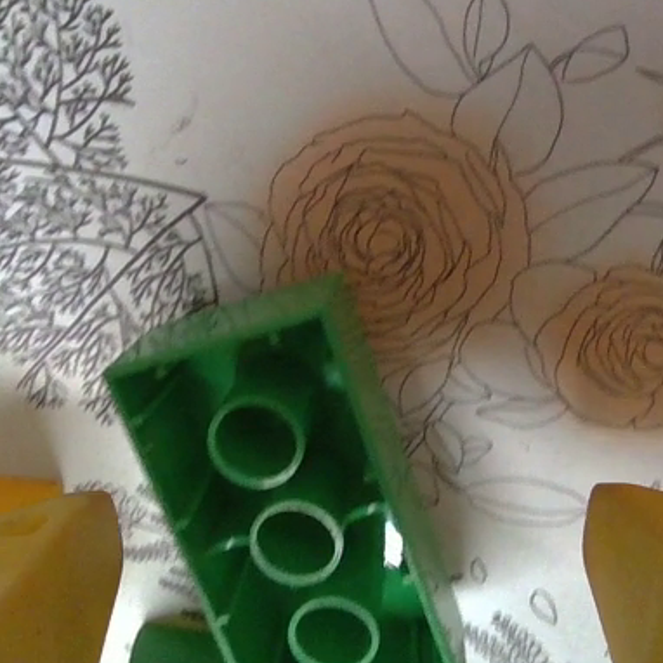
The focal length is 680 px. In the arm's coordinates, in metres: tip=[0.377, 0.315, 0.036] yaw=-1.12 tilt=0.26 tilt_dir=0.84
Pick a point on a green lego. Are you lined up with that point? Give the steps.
Green lego: at (254, 405)
Spot straight below the gripper: (353, 519)
Offset right in the picture ~ -0.012 m
Offset up in the picture ~ 0.018 m
Picture right, in the arm's axes = (cos(yaw), sin(yaw)) = (cos(-1.12), sin(-1.12)) = (0.436, -0.900)
Picture up, in the arm's axes = (-sin(yaw), cos(yaw)) = (0.900, 0.436)
Move = offset right * picture right + offset up * picture up = -0.012 * (0.436, -0.900) + 0.018 * (0.900, 0.436) = (0.011, 0.019) m
Goal = tip + move = (0.377, 0.315) + (0.011, 0.019) = (0.388, 0.334) m
Length of the move = sqrt(0.011**2 + 0.019**2) = 0.022 m
Lined up (within 0.02 m)? 0.022 >= 0.02, so no
